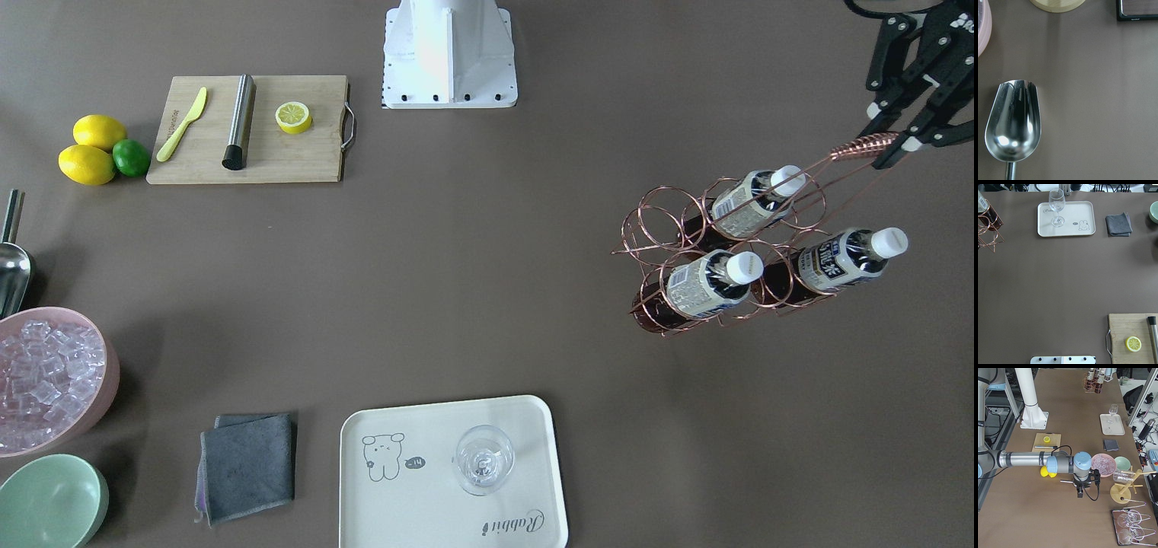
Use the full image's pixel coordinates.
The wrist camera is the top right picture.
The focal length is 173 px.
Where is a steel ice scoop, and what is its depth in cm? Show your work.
Position in the image: (1014, 120)
Endpoints: (1004, 161), (1028, 81)
Size in the image = √((1028 - 1004)² + (161 - 81)²) = 84 px
Real size ≈ 14.7 cm
Depth = focal length · real size / size in the image = 173 · 14.7 / 84 = 30.3 cm
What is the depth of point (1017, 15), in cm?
35.1
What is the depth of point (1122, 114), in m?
0.35
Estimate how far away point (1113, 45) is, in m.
0.35
